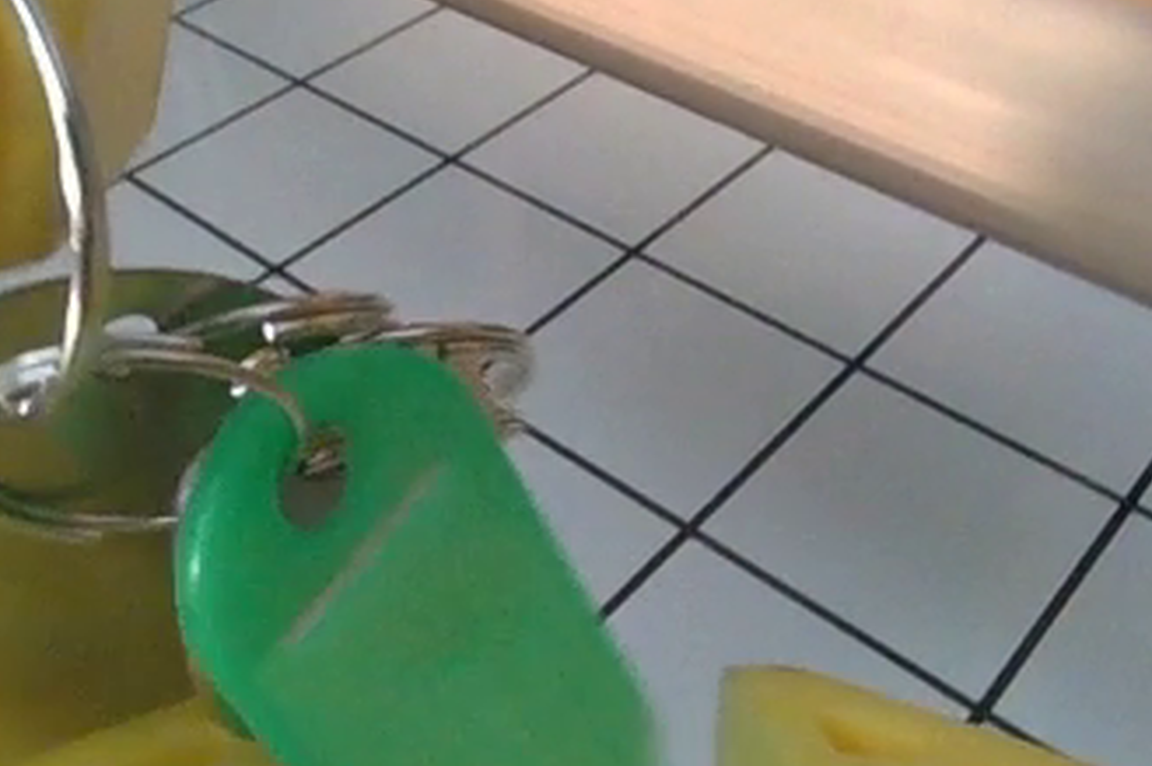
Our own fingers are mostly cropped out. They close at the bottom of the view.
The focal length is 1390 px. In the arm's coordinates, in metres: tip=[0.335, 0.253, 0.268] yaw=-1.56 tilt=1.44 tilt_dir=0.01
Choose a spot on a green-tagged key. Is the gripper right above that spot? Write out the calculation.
Green-tagged key: pixel (414, 697)
Spot straight below the gripper: (523, 748)
Error right in the picture ≈ -0.007 m
Error up in the picture ≈ -0.006 m (as if seen from straight overhead; perspective puts the point's pixel above the landing spot)
Picture right, in the arm's axes = (cos(yaw), sin(yaw)) = (cos(-1.56), sin(-1.56)) = (0.011, -1.000)
Picture up, in the arm's axes = (-sin(yaw), cos(yaw)) = (1.000, 0.011)
Move = error right * picture right + error up * picture up = -0.007 * (0.011, -1.000) + (-0.006) * (1.000, 0.011) = (-0.006, 0.007) m
New position = tip + move = (0.335, 0.253) + (-0.006, 0.007) = (0.329, 0.260) m
Distance to move = sqrt((-0.006)^2 + 0.007^2) = 0.009 m
Lined up (within 0.02 m)? 0.009 < 0.02, so yes
